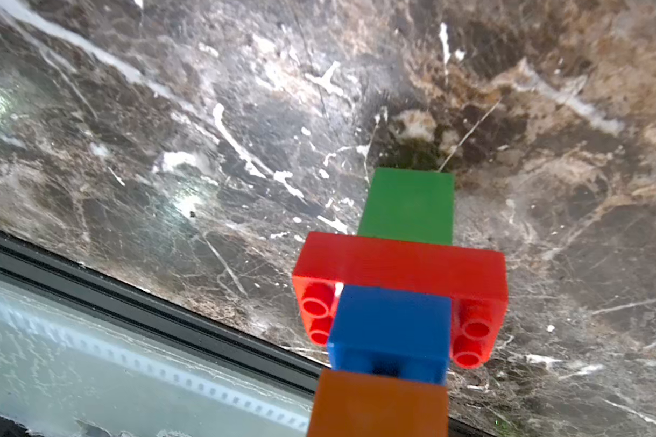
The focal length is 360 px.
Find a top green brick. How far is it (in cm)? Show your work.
Position in the image: (410, 203)
Opposite edges: (366, 200), (454, 209)
Span in pixels = √((454 − 366)² + (209 − 200)²) = 88 px
Physical span ≈ 3.2 cm
Depth = focal length × physical span ÷ span in pixels = 360 × 3.2 ÷ 88 = 13.1 cm
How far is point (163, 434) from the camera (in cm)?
45.5
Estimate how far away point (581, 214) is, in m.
0.15
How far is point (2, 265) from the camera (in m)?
0.25
